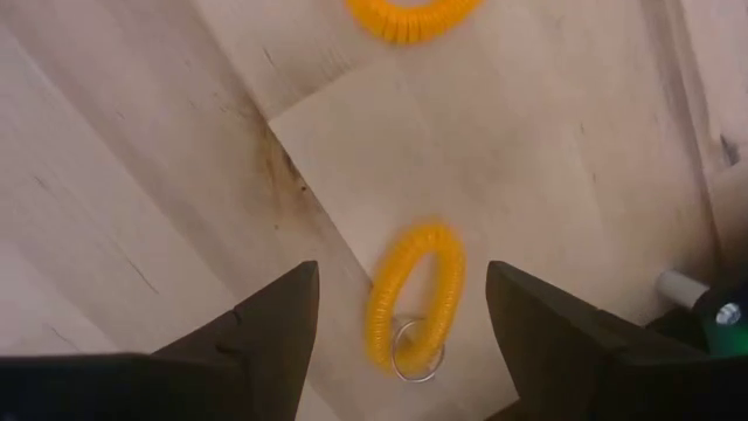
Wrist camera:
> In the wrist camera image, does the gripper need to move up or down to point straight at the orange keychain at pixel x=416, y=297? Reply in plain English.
To aim directly at the orange keychain at pixel x=416, y=297, the end effector must shift, in its own camera frame, down.
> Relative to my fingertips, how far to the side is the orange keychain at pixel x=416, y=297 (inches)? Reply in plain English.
The arm's lateral step to align the jaws with the orange keychain at pixel x=416, y=297 is 0.3 inches right.
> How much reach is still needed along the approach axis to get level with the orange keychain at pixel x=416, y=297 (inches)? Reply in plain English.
Ignoring sideways offset, the orange keychain at pixel x=416, y=297 is ahead of the fingertips along the approach axis by 1.3 inches.
